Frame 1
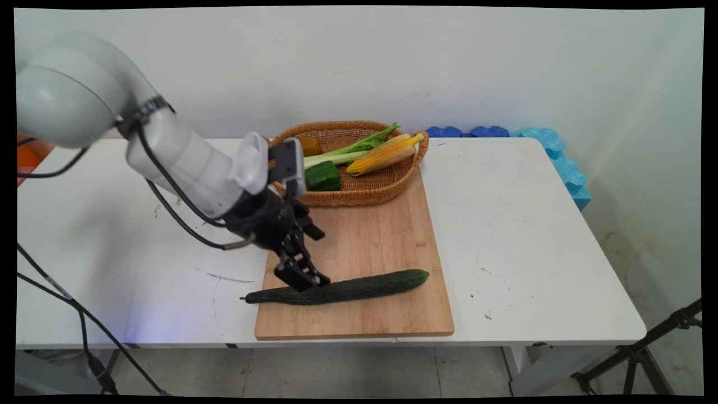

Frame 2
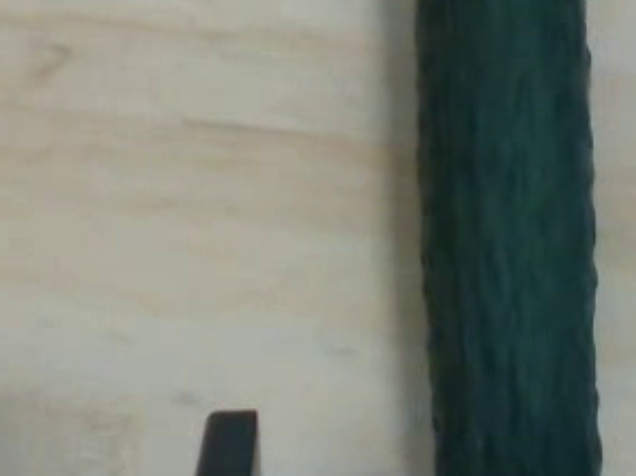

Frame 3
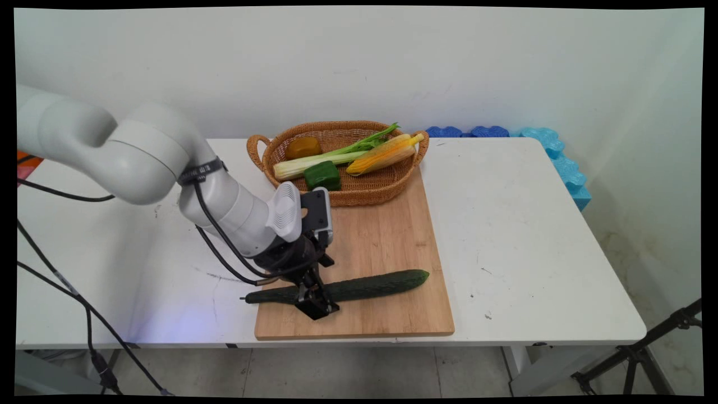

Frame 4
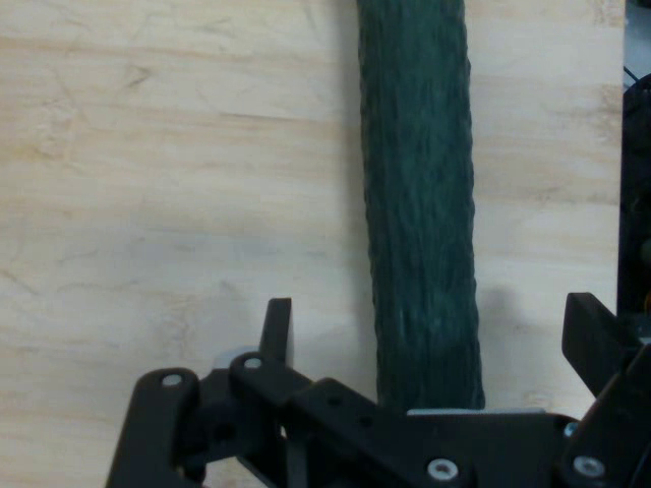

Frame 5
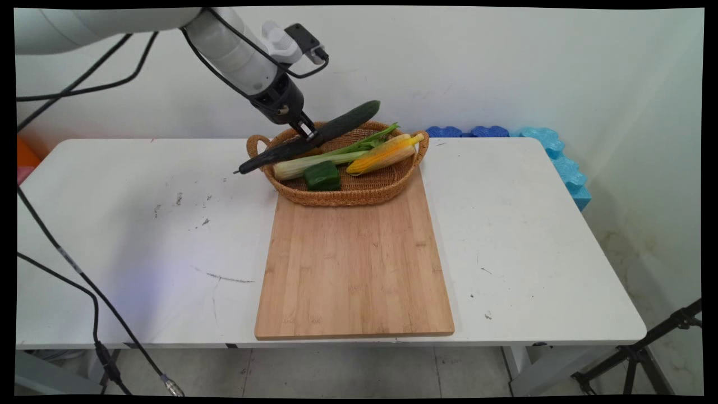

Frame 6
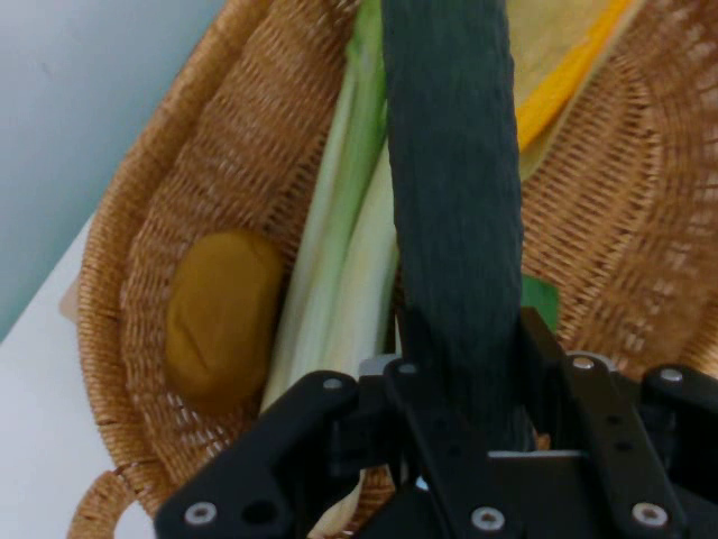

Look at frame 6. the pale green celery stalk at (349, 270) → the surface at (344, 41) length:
13.8 centimetres.
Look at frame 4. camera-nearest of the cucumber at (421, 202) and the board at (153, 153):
The cucumber.
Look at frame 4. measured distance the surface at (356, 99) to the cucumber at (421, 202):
6.2 centimetres.
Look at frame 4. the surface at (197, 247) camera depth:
23.6 centimetres.
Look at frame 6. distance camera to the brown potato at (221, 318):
32.3 centimetres.
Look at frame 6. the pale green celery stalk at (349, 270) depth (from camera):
32.6 centimetres.
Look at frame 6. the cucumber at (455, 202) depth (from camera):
17.1 centimetres.
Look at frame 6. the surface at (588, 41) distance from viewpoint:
29.1 centimetres.
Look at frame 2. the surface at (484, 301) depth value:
28.7 centimetres.
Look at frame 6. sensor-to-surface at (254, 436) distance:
12.5 centimetres.
